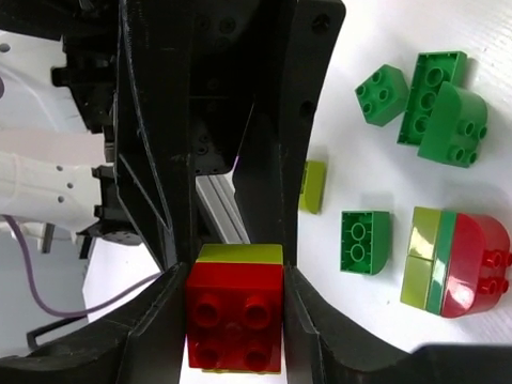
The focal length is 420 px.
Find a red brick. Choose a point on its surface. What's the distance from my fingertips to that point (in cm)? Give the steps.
Where the fingertips would meet: pixel (235, 273), depth ≈ 14.9 cm
Red brick: pixel (233, 324), depth ≈ 13.1 cm
Forward = object depth - fingertip depth = 13.1 - 14.9 = -1.8 cm
Right of the fingertips ≈ 0.0 cm
Down from the fingertips ≈ 1.4 cm
Straight-line distance = √(forward² + right² + down²) = √((-1.8)² + 0.0² + 1.4²) = 2.3 cm
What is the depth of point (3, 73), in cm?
24.9
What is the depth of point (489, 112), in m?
0.260
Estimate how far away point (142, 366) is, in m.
0.084
